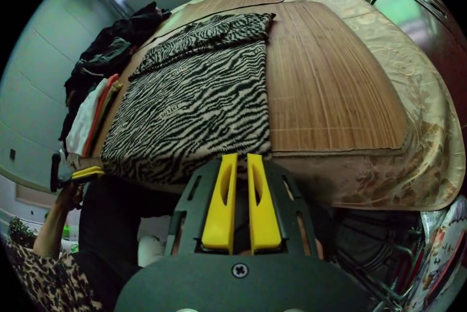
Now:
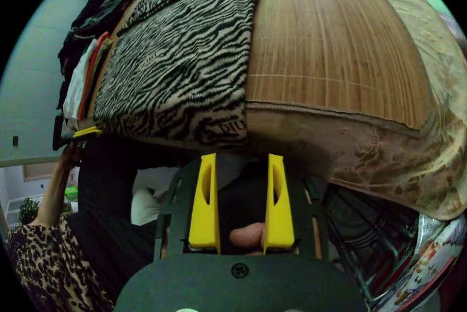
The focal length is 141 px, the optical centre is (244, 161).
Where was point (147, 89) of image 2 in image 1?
[172, 138]
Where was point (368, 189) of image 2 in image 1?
[371, 205]
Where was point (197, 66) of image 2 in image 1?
[225, 122]
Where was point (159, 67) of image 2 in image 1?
[184, 118]
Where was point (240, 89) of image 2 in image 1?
[267, 142]
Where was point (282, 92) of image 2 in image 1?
[298, 142]
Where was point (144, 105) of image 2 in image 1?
[169, 153]
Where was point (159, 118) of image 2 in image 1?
[186, 166]
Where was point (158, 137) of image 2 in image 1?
[177, 184]
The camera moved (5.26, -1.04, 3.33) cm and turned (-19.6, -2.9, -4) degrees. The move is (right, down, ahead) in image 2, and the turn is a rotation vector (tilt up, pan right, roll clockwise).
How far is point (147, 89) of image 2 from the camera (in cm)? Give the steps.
Same point in image 1: (172, 138)
Lens distortion: too large to triangulate
Depth by eye ~ 20.8 cm
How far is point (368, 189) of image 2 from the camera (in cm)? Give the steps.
Same point in image 1: (371, 205)
Lens distortion: too large to triangulate
Depth by eye ~ 18.0 cm
